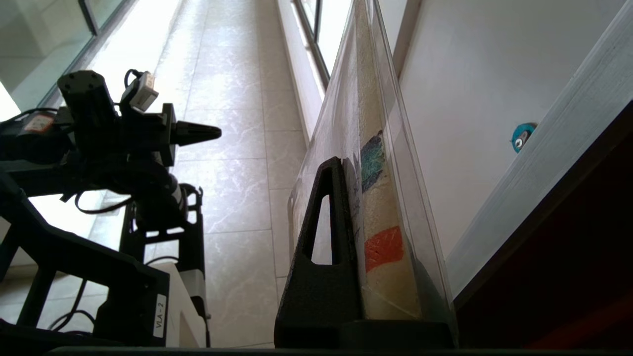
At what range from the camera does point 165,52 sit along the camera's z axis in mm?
3152

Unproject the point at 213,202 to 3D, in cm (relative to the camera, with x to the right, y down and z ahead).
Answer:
(-62.0, 13.9, 189.4)

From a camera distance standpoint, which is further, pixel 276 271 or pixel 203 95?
pixel 203 95

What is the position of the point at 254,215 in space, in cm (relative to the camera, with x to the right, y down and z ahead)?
(-36.9, 21.3, 185.4)

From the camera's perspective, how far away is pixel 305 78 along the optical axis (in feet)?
7.648

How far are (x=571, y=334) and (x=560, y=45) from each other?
35.6 centimetres

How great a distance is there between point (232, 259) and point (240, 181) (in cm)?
57.2

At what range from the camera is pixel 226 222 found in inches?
70.95

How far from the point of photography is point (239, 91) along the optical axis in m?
2.754

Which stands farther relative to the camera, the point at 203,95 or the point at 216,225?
the point at 203,95

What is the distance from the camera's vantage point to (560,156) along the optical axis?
7.68 inches

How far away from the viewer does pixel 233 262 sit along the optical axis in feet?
5.341

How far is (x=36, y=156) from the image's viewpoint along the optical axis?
478 millimetres

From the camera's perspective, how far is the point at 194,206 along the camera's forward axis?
704mm

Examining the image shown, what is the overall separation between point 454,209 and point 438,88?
0.879 feet

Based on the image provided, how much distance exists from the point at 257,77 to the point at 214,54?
2.064ft

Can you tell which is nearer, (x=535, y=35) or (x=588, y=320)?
(x=588, y=320)

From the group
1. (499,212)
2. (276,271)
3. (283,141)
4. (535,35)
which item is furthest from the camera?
(283,141)

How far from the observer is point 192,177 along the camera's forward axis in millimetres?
2013

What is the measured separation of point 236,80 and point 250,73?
0.190m

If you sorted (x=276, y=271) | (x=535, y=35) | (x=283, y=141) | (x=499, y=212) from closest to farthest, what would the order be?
(x=499, y=212) → (x=535, y=35) → (x=276, y=271) → (x=283, y=141)

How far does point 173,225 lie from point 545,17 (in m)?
0.724

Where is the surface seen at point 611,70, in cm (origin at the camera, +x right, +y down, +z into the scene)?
(15.1, -5.6, 16.4)
